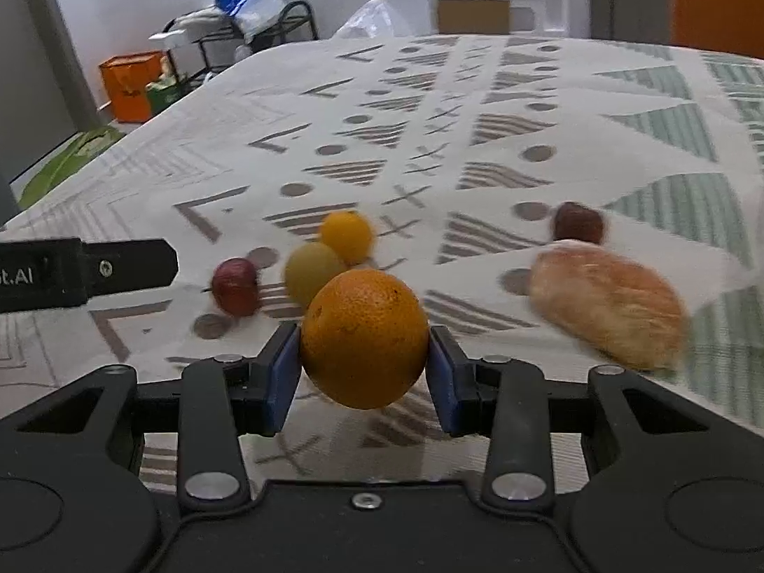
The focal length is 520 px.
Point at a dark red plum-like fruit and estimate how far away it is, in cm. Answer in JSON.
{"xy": [237, 284], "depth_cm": 21.9}
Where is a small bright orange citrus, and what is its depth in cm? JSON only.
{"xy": [346, 235], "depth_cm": 23.3}
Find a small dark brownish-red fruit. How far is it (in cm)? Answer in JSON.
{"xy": [578, 221], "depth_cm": 21.3}
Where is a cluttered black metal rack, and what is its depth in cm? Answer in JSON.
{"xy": [247, 29], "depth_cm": 177.0}
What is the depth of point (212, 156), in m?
0.356
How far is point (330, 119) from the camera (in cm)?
36.9
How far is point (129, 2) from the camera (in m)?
2.205
